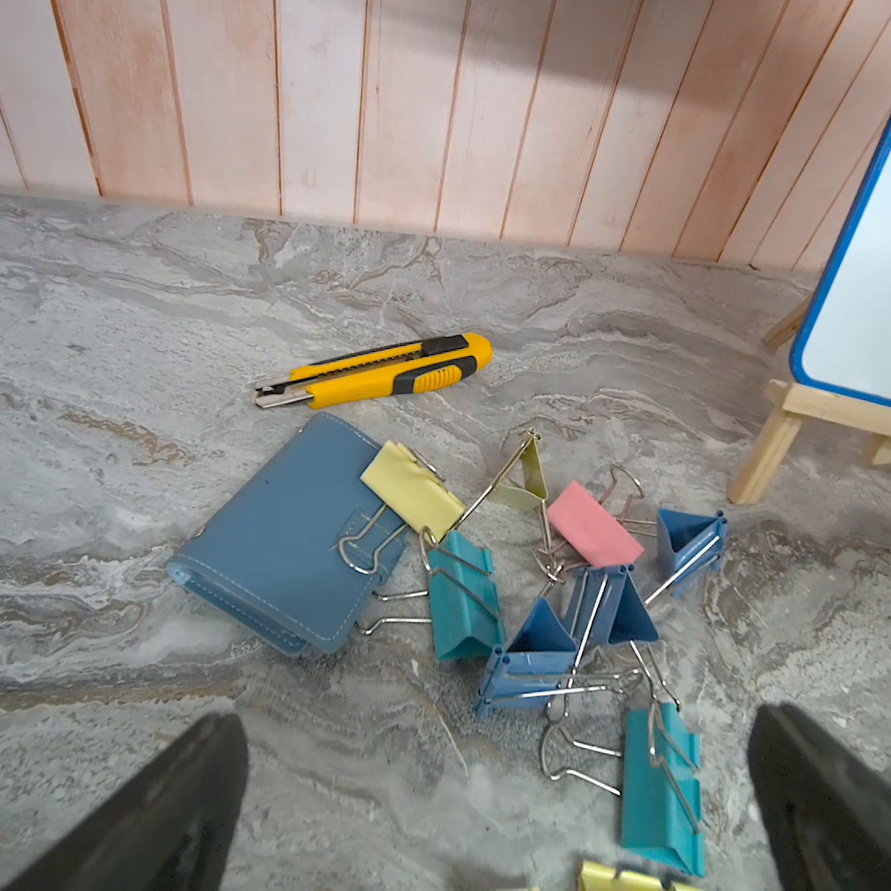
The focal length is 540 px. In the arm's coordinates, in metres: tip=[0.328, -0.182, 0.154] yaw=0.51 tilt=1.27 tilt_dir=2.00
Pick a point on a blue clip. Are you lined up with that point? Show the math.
Blue clip: at (663, 793)
Where the gripper would land, going straight down: (405, 864)
Gap right in the picture ≈ 0.100 m
Gap up in the picture ≈ 0.022 m
Picture right, in the arm's axes = (cos(yaw), sin(yaw)) = (cos(0.51), sin(0.51)) = (0.873, 0.488)
Picture up, in the arm's axes = (-sin(yaw), cos(yaw)) = (-0.488, 0.873)
Move = gap right × picture right + gap up × picture up = 0.100 × (0.873, 0.488) + 0.022 × (-0.488, 0.873) = (0.077, 0.068) m
Target = tip + move = (0.328, -0.182) + (0.077, 0.068) = (0.405, -0.114) m
Length of the move = √(0.077² + 0.068²) = 0.103 m
Lined up (within 0.02 m)? 0.103 ≥ 0.02, so no
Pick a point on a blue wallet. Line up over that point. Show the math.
Blue wallet: at (264, 563)
Where the gripper would land, going straight down: (405, 864)
Gap right in the picture ≈ -0.073 m
Gap up in the picture ≈ 0.090 m
Picture right, in the arm's axes = (cos(yaw), sin(yaw)) = (cos(0.51), sin(0.51)) = (0.873, 0.488)
Picture up, in the arm's axes = (-sin(yaw), cos(yaw)) = (-0.488, 0.873)
Move = gap right × picture right + gap up × picture up = -0.073 × (0.873, 0.488) + 0.090 × (-0.488, 0.873) = (-0.108, 0.043) m
Target = tip + move = (0.328, -0.182) + (-0.108, 0.043) = (0.220, -0.139) m
Length of the move = √((-0.108)² + 0.043²) = 0.116 m
Lined up before moving (within 0.02 m)? 0.116 ≥ 0.02, so no
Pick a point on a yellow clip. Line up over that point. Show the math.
Yellow clip: at (397, 477)
Where the gripper would land, going straight down: (405, 864)
Gap right in the picture ≈ -0.024 m
Gap up in the picture ≈ 0.138 m
Picture right, in the arm's axes = (cos(yaw), sin(yaw)) = (cos(0.51), sin(0.51)) = (0.873, 0.488)
Picture up, in the arm's axes = (-sin(yaw), cos(yaw)) = (-0.488, 0.873)
Move = gap right × picture right + gap up × picture up = -0.024 × (0.873, 0.488) + 0.138 × (-0.488, 0.873) = (-0.088, 0.109) m
Target = tip + move = (0.328, -0.182) + (-0.088, 0.109) = (0.240, -0.073) m
Length of the move = √((-0.088)² + 0.109²) = 0.140 m
Lined up before moving (within 0.02 m)? 0.140 ≥ 0.02, so no
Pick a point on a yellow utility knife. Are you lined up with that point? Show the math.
Yellow utility knife: at (429, 363)
Where the gripper would land, going straight down: (405, 864)
Gap right in the picture ≈ -0.015 m (as if seen from straight overhead; perspective puts the point's pixel right of the landing spot)
Gap up in the picture ≈ 0.233 m
Picture right, in the arm's axes = (cos(yaw), sin(yaw)) = (cos(0.51), sin(0.51)) = (0.873, 0.488)
Picture up, in the arm's axes = (-sin(yaw), cos(yaw)) = (-0.488, 0.873)
Move = gap right × picture right + gap up × picture up = -0.015 × (0.873, 0.488) + 0.233 × (-0.488, 0.873) = (-0.127, 0.196) m
Target = tip + move = (0.328, -0.182) + (-0.127, 0.196) = (0.201, 0.014) m
Length of the move = √((-0.127)² + 0.196²) = 0.234 m
Lined up (within 0.02 m)? 0.234 ≥ 0.02, so no
